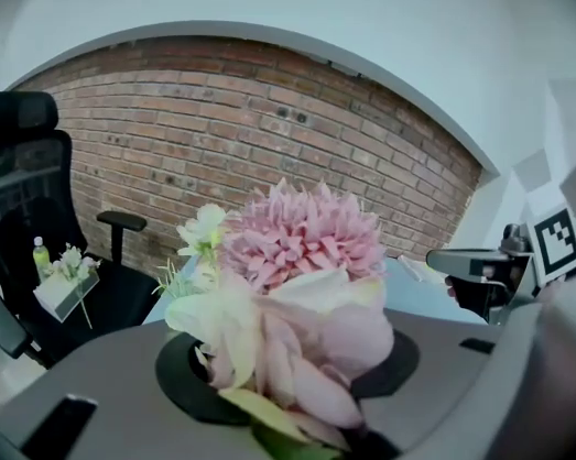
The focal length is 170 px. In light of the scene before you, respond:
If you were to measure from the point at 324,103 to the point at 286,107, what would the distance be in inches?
5.33

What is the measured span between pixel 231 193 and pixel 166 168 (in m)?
0.297

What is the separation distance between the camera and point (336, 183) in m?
0.620

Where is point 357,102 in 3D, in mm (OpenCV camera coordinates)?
(259, -464, 489)

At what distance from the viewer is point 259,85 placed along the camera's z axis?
45.5 cm

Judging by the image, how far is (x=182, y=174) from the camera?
0.574 m

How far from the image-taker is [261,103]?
0.486 meters

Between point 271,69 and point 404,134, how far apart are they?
574mm

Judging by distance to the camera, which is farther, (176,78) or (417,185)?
(417,185)

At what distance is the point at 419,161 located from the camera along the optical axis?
0.585 meters

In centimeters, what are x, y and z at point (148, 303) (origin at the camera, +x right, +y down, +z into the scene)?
(-54.1, 29.5, 51.0)

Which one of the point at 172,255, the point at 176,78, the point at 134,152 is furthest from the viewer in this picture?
the point at 172,255

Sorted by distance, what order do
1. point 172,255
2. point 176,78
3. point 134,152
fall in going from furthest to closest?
point 172,255 → point 134,152 → point 176,78

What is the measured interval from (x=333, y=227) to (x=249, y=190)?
1.902 ft

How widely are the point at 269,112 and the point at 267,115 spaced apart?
1.1cm

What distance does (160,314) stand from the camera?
235mm

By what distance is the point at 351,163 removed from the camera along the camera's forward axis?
588 millimetres

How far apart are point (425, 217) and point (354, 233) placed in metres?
0.901

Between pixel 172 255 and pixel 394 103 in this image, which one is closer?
pixel 394 103

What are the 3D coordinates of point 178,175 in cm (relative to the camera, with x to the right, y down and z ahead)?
(-43.8, -21.5, 57.4)

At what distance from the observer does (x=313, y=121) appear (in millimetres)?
520

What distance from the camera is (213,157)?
1.827 ft

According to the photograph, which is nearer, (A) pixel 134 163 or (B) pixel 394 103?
(B) pixel 394 103
